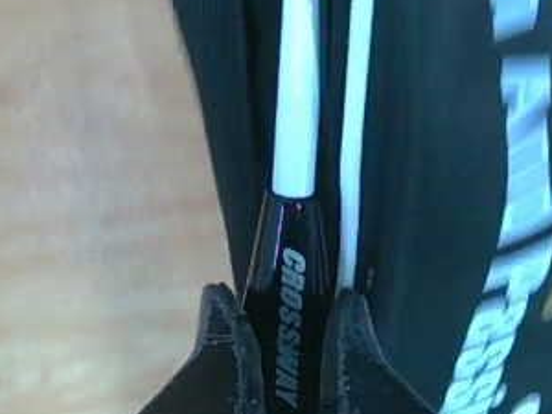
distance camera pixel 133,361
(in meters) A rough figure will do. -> 0.26 meters
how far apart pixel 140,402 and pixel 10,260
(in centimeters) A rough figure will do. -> 6 centimeters
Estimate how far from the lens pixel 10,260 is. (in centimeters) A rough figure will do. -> 26 centimeters
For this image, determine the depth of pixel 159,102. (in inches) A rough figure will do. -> 10 inches
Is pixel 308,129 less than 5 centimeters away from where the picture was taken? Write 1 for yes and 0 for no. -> 0
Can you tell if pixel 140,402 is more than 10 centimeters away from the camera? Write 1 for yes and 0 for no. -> 1
